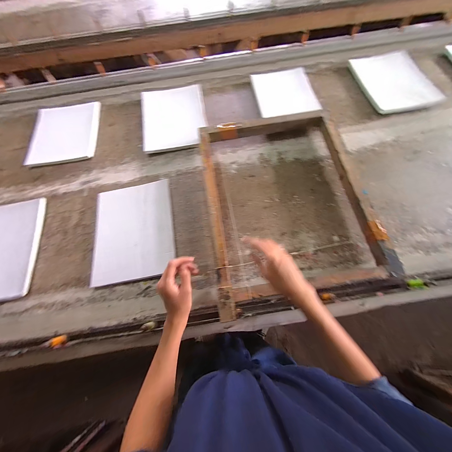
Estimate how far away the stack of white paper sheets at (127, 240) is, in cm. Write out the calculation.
Edge pixels: (134, 186), (134, 281)
True size ≈ 25.4 cm
Size in pixels = 281 - 186 = 95 px
Focal length ≈ 200 px
Distance = focal length · true size / size in pixels = 200 · 25.4 / 95 = 53.5 cm
